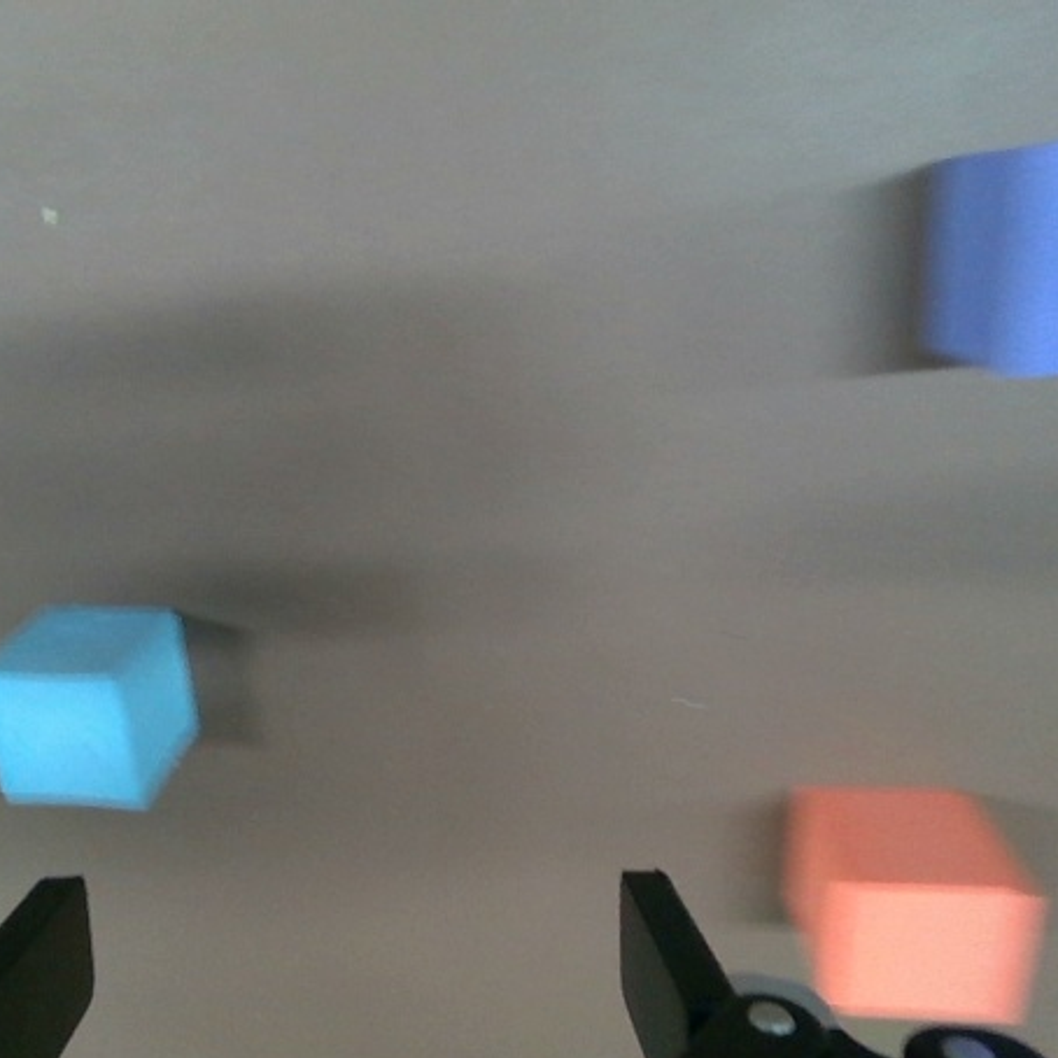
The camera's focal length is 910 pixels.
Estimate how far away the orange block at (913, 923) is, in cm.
33.9
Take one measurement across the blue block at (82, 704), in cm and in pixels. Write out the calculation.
Real span ≈ 8.5 cm
Opposite edges: (82, 607), (82, 805)
Span in pixels = 805 − 607 = 198 px
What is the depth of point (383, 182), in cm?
31.0
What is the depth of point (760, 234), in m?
0.295
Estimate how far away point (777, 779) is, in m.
0.369
